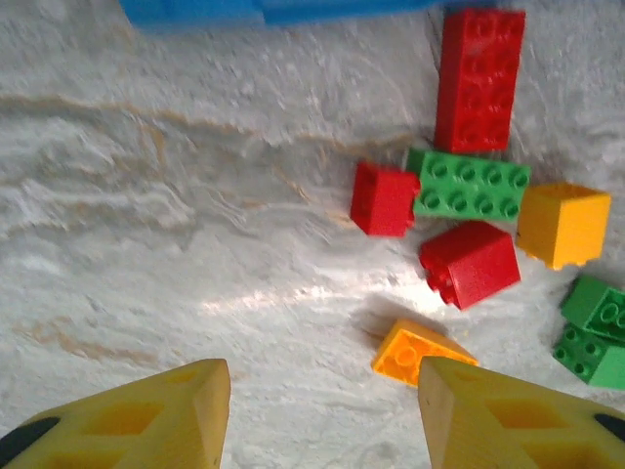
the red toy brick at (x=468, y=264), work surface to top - 3.1cm.
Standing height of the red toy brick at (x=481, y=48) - 2.1cm.
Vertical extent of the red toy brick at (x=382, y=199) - 3.1cm.
